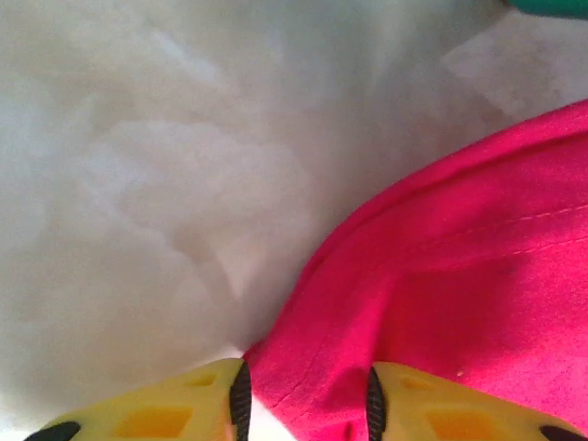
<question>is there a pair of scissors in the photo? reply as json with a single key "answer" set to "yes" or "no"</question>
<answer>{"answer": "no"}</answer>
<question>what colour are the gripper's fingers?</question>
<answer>yellow with black tips</answer>
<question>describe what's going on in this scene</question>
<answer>a piece of bright pinkish-red fabric with stitched seams lies on a pale, marbled-looking surface. two yellow gripper fingers with dark tips reach in from the bottom, right by the edge of the cloth. a bit of something green shows in the top right corner.</answer>
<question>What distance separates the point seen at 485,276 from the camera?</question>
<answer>About 110 mm.</answer>
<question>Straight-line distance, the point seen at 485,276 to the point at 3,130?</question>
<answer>About 111 mm.</answer>
